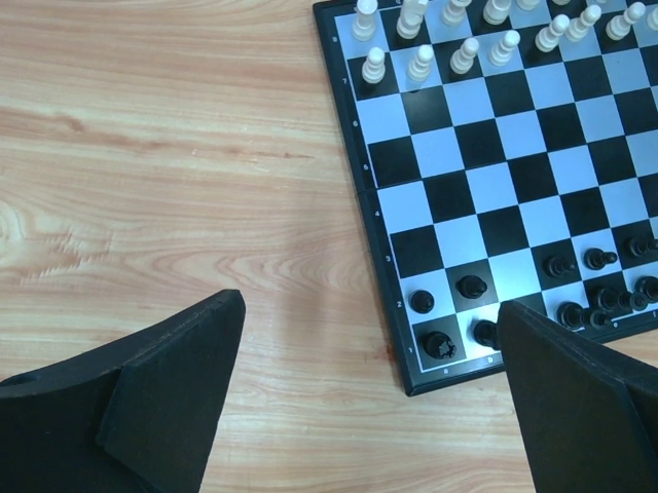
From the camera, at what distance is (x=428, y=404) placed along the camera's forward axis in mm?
305

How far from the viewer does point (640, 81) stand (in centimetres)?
31.1

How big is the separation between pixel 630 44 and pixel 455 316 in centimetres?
24.7

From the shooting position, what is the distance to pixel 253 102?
0.327 m

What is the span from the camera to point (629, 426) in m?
0.068

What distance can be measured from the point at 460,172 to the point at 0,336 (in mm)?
328

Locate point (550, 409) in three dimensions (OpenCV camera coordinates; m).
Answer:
(0.053, 0.039, 0.100)

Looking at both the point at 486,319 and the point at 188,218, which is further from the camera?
the point at 188,218

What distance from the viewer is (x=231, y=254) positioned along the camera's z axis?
31.6 cm

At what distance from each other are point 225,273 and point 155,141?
106 millimetres

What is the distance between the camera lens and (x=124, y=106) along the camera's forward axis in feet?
1.072

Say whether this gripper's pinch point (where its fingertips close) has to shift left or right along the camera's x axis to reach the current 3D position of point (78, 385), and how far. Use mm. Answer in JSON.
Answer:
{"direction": "left", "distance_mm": 53}

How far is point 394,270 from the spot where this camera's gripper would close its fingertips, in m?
0.153

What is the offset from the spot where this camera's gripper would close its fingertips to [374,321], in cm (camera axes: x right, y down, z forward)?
(1.9, 3.3, 16.3)

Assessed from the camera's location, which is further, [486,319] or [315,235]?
[315,235]

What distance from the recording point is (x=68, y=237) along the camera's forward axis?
1.043ft

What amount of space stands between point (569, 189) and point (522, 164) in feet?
0.125

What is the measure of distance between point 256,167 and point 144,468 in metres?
0.252

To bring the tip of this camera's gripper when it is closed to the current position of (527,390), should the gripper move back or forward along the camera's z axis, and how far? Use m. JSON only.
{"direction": "back", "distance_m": 0.034}

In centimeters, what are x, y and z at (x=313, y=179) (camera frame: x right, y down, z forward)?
(-1.1, -4.8, 32.1)

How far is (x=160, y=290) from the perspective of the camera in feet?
1.031

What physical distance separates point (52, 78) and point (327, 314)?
25.4 centimetres

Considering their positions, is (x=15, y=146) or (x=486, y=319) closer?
(x=486, y=319)

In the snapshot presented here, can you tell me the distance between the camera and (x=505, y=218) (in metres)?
0.301

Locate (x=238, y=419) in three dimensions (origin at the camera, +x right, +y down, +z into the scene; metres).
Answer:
(-0.061, 0.117, 0.305)
